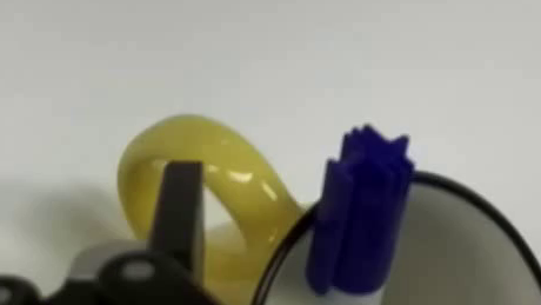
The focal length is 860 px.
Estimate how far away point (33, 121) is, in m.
0.248
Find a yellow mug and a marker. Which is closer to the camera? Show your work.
Yellow mug: at (185, 137), depth ≈ 20.5 cm
Marker: at (367, 178), depth ≈ 17.5 cm
Comparison: 17.5 < 20.5
Closer to the camera: marker
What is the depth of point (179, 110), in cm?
27.3
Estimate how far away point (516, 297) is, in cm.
22.0
